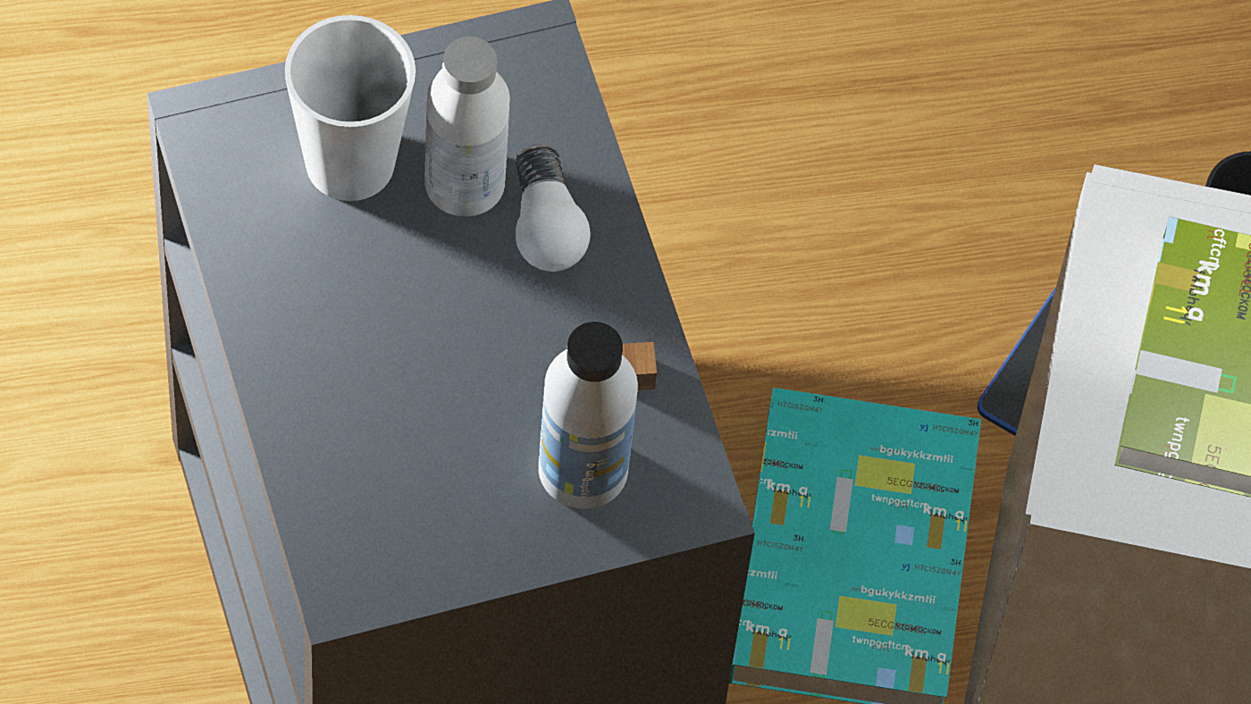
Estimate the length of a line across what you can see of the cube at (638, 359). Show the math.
Physical size ~ 2.7 cm
Opposite edges: (637, 343), (642, 390)
Apparent size = sqrt((642 - 637)**2 + (390 - 343)**2) = 47 px
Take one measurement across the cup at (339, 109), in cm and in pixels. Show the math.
Physical size ~ 6.7 cm
Opposite edges: (296, 120), (411, 93)
Apparent size = sqrt((411 - 296)**2 + (120 - 93)**2) = 118 px
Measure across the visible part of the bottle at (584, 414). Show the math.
Physical size ~ 5.0 cm
Opposite edges: (542, 410), (634, 419)
Apparent size = sqrt((634 - 542)**2 + (419 - 410)**2) = 92 px
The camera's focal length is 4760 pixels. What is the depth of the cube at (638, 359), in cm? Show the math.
Depth = focal length * physical size / apparent size = 4760 * 2.7 / 47 = 273.4 cm
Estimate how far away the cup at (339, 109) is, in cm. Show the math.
Depth = focal length * physical size / apparent size = 4760 * 6.7 / 118 = 270.3 cm
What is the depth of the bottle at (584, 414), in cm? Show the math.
Depth = focal length * physical size / apparent size = 4760 * 5.0 / 92 = 258.7 cm
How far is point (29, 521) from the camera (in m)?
3.147
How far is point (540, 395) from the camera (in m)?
2.708
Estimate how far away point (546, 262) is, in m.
2.720
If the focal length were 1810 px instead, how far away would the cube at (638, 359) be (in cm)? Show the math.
Depth = focal length * physical size / apparent size = 1810 * 2.7 / 47 = 104.0 cm
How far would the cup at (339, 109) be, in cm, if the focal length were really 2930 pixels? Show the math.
Depth = focal length * physical size / apparent size = 2930 * 6.7 / 118 = 166.4 cm
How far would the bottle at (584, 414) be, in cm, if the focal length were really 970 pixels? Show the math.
Depth = focal length * physical size / apparent size = 970 * 5.0 / 92 = 52.7 cm
